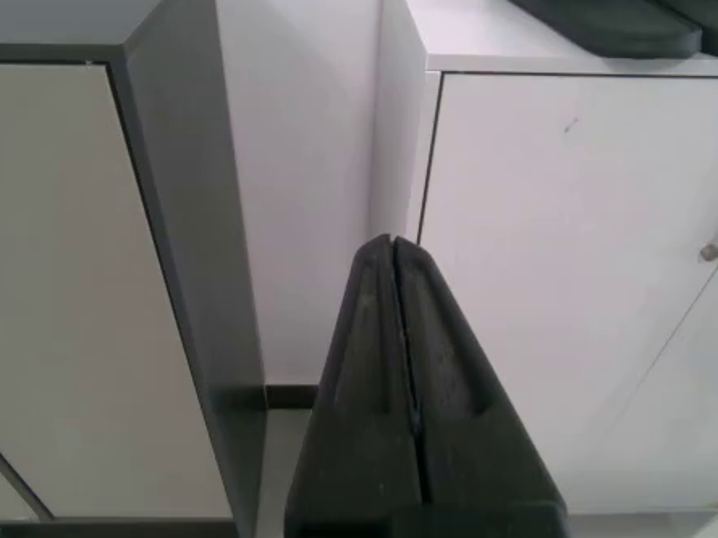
Please report the distance between the lens and point (67, 52). Report lengths in inches. Tell me briefly.
Answer:
About 12.0 inches.
Judge whether point (655, 75) lies more than 8 inches away from the camera. Answer yes or no.
Answer:
Yes.
For this image, determine the depth of point (686, 343). Report lengths in inches. Tell me briefly.
Answer:
Around 19.3 inches.
Point (636, 236): less than 9 inches from camera? Answer yes or no.
Answer:
No.
Compared with point (207, 514), is point (207, 259) farther from the camera? Answer yes or no.
Answer:
No.
If you stretched a string from point (636, 236) straight to point (67, 52), how long would it be (inches)? Tell me briefly.
Answer:
Straight line: 15.9 inches.
What depth would a depth sensor at the camera report for point (348, 52) (inches)? Tell me briefly.
Answer:
Maybe 22.2 inches.
